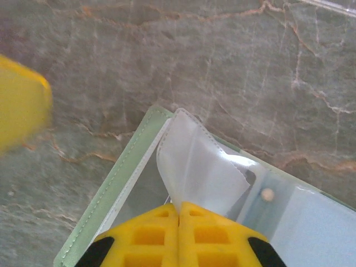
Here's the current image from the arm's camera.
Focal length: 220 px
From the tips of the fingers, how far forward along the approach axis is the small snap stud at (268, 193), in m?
0.018m.

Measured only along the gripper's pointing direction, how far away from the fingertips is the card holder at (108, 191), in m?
0.031m.

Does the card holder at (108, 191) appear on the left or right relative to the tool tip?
Left.

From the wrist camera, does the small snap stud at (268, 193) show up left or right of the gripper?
Right.

